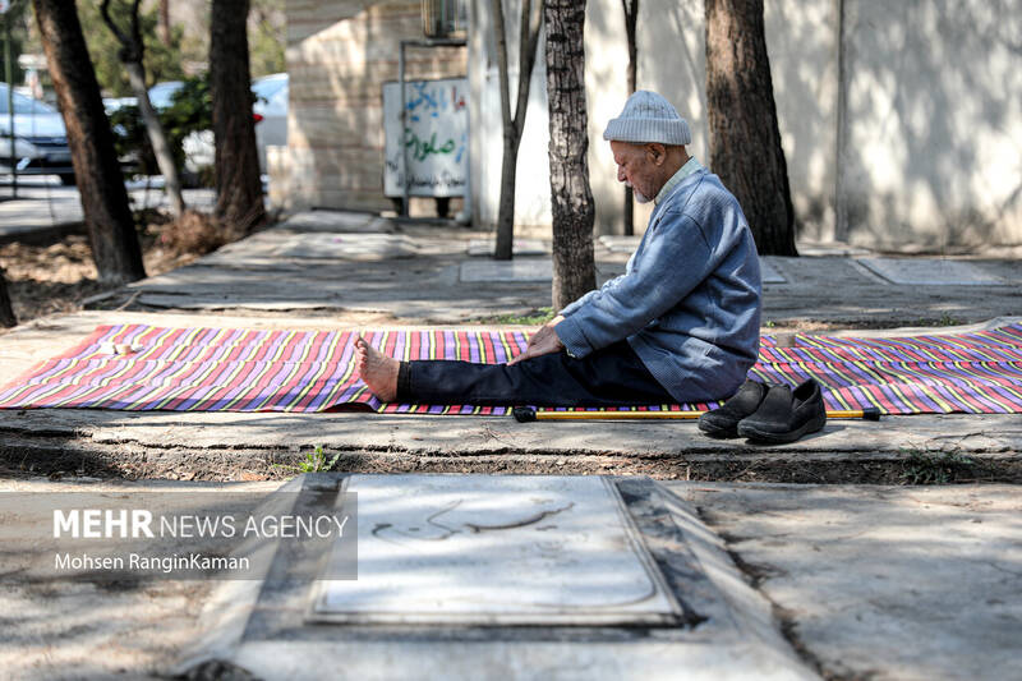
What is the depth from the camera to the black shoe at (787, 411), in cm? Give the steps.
Opposite edges: (737, 426), (826, 410)
Physical size parallel to the image plane ≈ 31.8 cm
Size in the image = √((826 − 737)² + (426 − 410)²) = 90 px
Focal length ≈ 1150 px
Distance from the camera = focal length × physical size / size in the image = 1150 × 31.8 / 90 = 406.3 cm
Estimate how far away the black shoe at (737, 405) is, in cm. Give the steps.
Opposite edges: (705, 435), (768, 386)
Physical size parallel to the image plane ≈ 28.6 cm
Size in the image = √((768 − 705)² + (435 − 386)²) = 80 px
Distance from the camera = focal length × physical size / size in the image = 1150 × 28.6 / 80 = 411.1 cm
